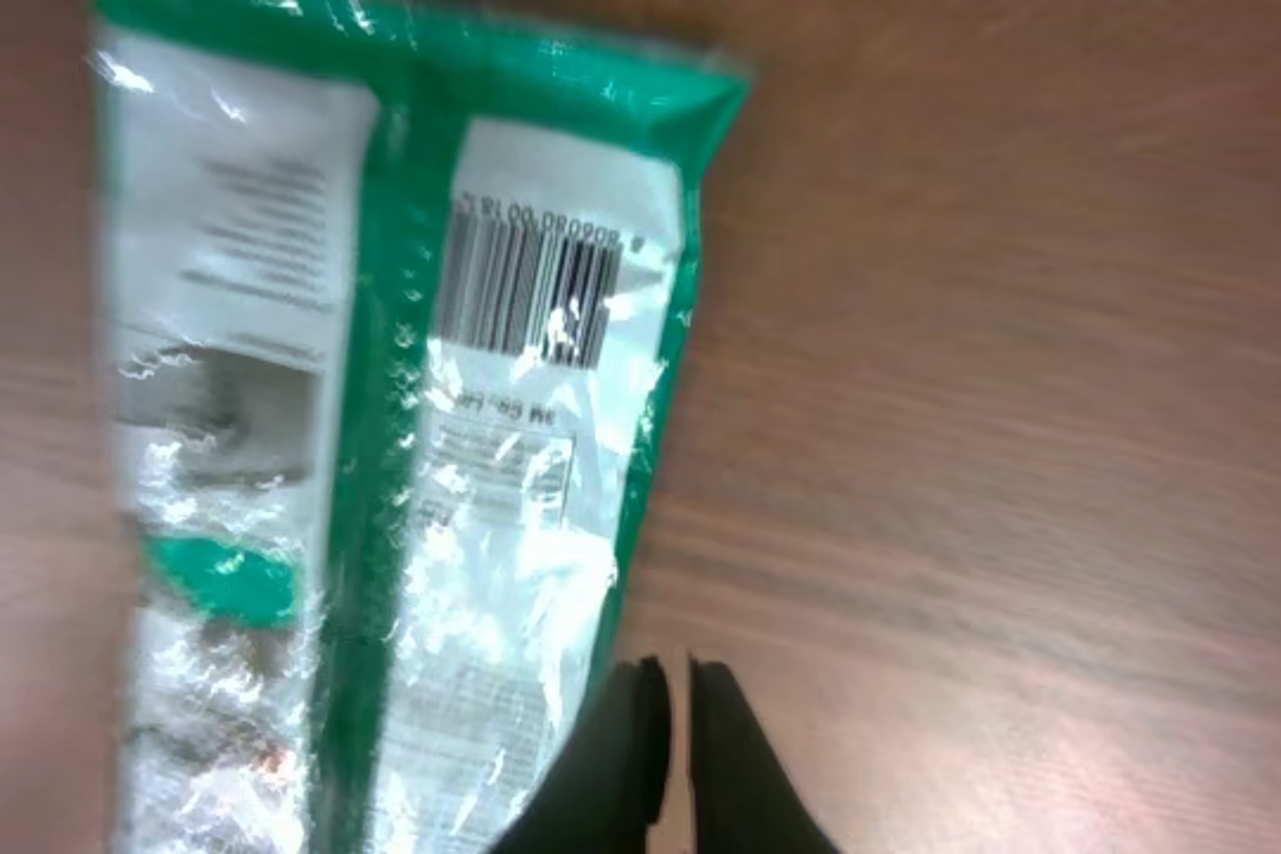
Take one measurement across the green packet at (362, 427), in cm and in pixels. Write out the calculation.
Physical size ≈ 13.2 cm
Edge pixels: (115, 427), (660, 427)
Size in pixels = 660 - 115 = 545 px
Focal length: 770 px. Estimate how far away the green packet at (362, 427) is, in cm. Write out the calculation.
Distance = focal length * physical size / size in pixels = 770 * 13.2 / 545 = 18.6 cm
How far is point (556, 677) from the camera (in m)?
0.191
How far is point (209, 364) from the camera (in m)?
0.175
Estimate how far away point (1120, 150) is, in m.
0.158
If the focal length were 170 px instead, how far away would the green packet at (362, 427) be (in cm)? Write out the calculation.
Distance = focal length * physical size / size in pixels = 170 * 13.2 / 545 = 4.1 cm
